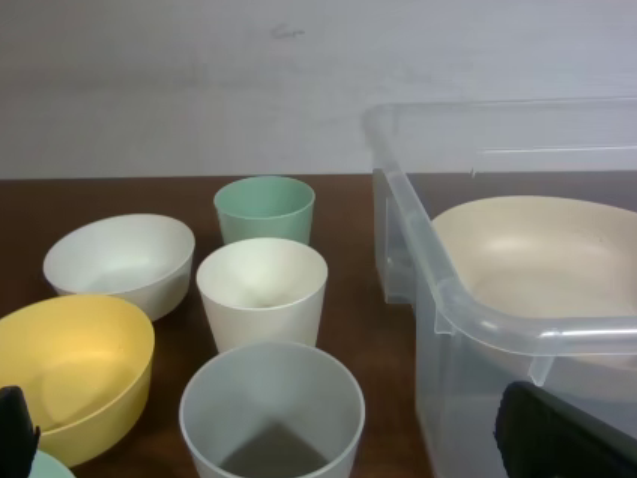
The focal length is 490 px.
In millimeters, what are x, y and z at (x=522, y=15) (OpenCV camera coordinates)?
(219, -242, 549)

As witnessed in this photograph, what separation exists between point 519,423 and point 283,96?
540mm

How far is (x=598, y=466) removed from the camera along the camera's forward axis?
0.238 ft

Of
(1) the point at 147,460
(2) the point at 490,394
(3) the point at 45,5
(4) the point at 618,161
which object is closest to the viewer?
(2) the point at 490,394

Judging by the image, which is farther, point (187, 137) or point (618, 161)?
point (187, 137)

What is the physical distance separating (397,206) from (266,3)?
14.79 inches

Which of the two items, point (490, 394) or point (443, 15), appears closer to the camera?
point (490, 394)

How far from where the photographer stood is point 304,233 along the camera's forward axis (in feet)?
1.213

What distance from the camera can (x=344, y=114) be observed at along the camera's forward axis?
597 mm

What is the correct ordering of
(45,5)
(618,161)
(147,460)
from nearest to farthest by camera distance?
1. (147,460)
2. (618,161)
3. (45,5)

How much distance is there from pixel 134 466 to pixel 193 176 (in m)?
0.421

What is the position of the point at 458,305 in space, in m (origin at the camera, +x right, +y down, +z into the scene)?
(0.054, 0.026, 0.196)

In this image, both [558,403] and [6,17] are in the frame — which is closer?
[558,403]

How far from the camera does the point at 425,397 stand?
0.939 ft

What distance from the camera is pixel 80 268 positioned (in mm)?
400

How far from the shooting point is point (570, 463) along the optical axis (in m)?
0.078

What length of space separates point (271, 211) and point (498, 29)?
34.7 cm

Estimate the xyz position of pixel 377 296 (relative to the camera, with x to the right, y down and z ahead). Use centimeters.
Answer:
(4.8, 4.8, 40.9)

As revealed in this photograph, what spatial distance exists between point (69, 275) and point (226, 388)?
22.7 centimetres

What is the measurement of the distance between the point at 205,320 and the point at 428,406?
18.2 cm

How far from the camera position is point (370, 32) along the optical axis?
55.4cm

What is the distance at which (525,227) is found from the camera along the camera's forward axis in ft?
1.399

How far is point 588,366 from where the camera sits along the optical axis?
0.192 meters
